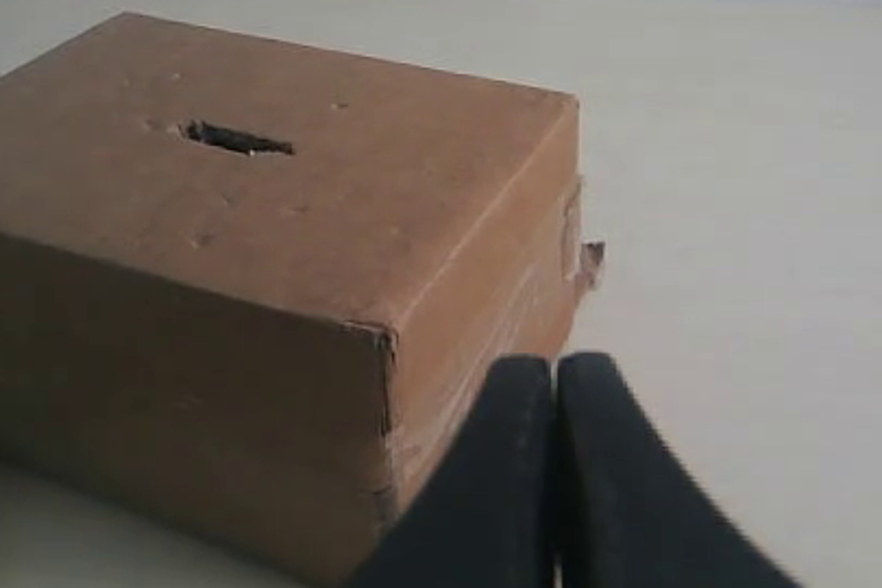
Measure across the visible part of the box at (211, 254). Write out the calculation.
Physical size ≈ 16.7 cm
Edge pixels: (163, 518), (251, 38)
Size in the image = √((251 - 163)² + (518 - 38)²) = 488 px
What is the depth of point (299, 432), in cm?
28.9
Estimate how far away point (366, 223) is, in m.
0.299
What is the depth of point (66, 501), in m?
0.351
